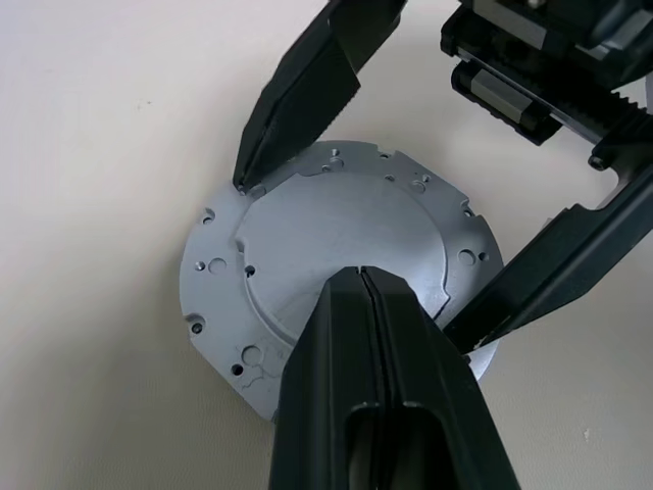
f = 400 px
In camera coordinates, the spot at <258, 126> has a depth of 11.8 centimeters.
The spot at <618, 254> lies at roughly 9.0 centimeters from the camera.
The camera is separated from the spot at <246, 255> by 11.1 centimeters.
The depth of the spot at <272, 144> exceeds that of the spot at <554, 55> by 3.0 centimeters.
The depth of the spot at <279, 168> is 12.9 centimeters.
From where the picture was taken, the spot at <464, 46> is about 11.2 centimeters away.
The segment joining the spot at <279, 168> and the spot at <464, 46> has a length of 6.5 centimeters.
